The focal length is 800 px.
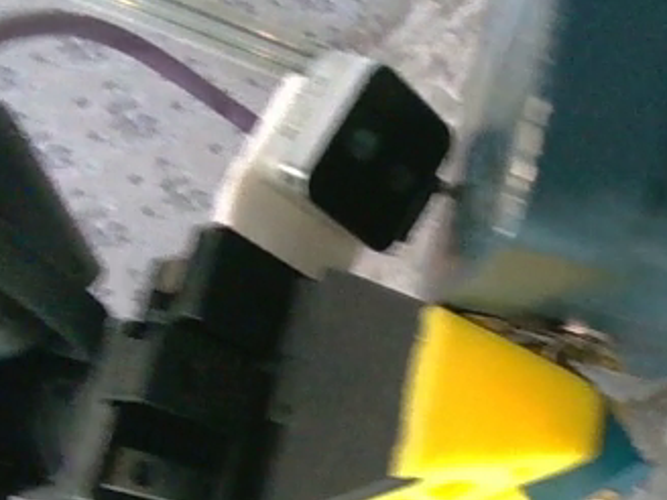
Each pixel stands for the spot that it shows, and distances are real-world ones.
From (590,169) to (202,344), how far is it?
118 mm

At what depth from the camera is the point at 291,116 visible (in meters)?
0.217

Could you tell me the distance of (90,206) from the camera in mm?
784

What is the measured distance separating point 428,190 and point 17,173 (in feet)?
0.373

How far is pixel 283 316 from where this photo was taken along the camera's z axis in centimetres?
19.4

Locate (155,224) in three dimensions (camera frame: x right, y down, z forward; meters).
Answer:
(-0.169, -0.023, 0.800)

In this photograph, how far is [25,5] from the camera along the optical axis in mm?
815

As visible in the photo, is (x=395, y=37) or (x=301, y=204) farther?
(x=395, y=37)

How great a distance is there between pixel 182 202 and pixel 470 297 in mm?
695

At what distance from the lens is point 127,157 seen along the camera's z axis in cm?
80.9

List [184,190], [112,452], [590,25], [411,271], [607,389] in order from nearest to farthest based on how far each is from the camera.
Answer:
1. [590,25]
2. [112,452]
3. [607,389]
4. [411,271]
5. [184,190]

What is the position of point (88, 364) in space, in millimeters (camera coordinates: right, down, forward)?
(-67, 32, 229)

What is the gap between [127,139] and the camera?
814 mm

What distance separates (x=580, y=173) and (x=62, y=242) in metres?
0.188

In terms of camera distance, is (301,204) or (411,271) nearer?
(301,204)

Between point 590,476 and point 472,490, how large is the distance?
0.94 inches

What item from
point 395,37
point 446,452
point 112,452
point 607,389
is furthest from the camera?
point 395,37

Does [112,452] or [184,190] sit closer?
[112,452]

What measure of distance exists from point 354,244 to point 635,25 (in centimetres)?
15.2

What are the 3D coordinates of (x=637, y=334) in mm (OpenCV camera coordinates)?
(56, 15, 140)

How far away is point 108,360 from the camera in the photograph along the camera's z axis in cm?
18.1

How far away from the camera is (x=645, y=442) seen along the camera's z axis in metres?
0.233

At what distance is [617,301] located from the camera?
4.58 inches
